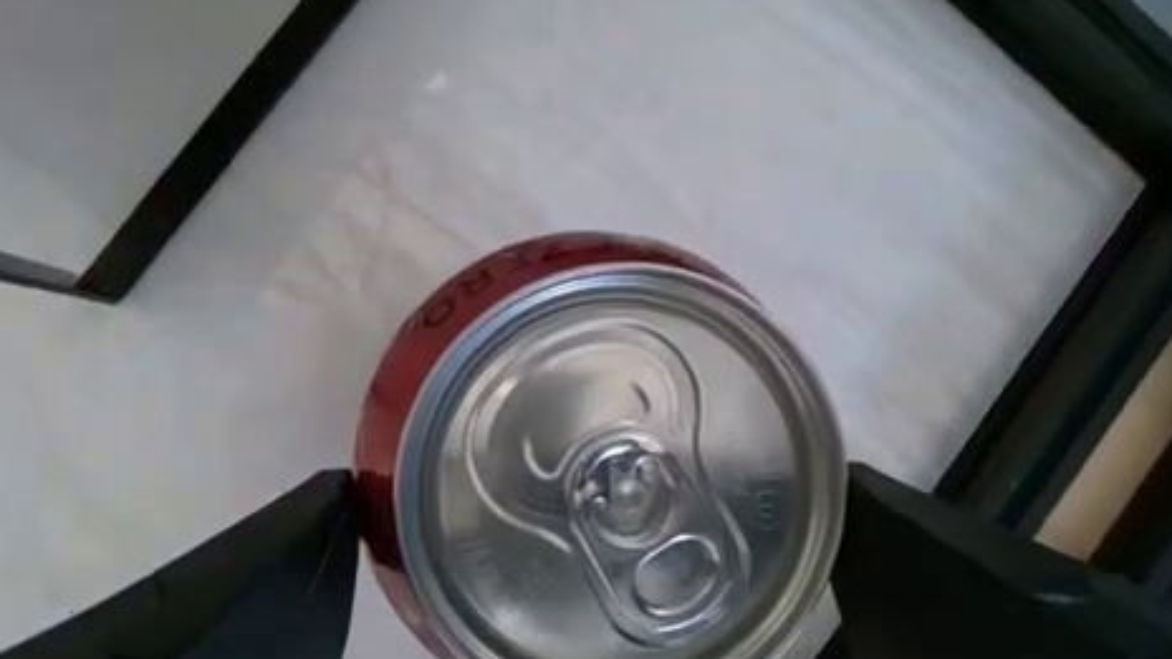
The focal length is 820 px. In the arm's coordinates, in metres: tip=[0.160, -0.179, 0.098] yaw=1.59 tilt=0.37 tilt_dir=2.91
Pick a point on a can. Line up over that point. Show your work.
Can: pixel (599, 445)
Spot straight below the gripper: (595, 519)
Error right in the image ≈ -0.002 m
Error up in the image ≈ 0.011 m
Image right, in the arm's axes = (cos(yaw), sin(yaw)) = (cos(1.59), sin(1.59)) = (-0.019, 1.000)
Image up, in the arm's axes = (-sin(yaw), cos(yaw)) = (-1.000, -0.019)
Move = error right × image right + error up × image up = -0.002 × (-0.019, 1.000) + 0.011 × (-1.000, -0.019) = (-0.011, -0.002) m
Goal = tip + move = (0.160, -0.179) + (-0.011, -0.002) = (0.149, -0.181) m
Distance to move = √((-0.011)² + (-0.002)²) = 0.011 m
Lined up already (within 0.02 m)? 0.011 < 0.02, so yes
